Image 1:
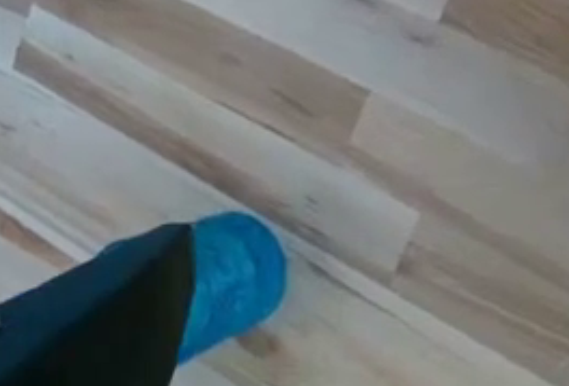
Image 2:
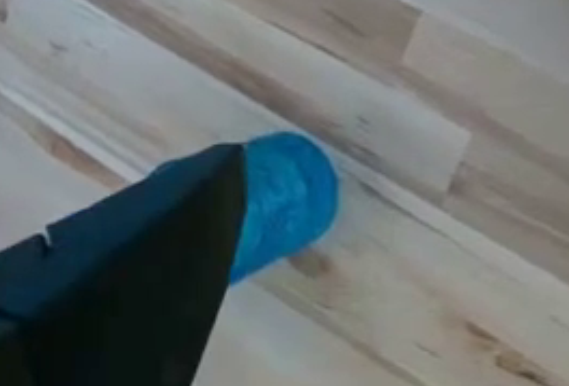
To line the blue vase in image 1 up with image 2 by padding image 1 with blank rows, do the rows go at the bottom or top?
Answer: bottom
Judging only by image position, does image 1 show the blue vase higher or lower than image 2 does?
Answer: lower
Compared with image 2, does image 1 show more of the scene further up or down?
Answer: up
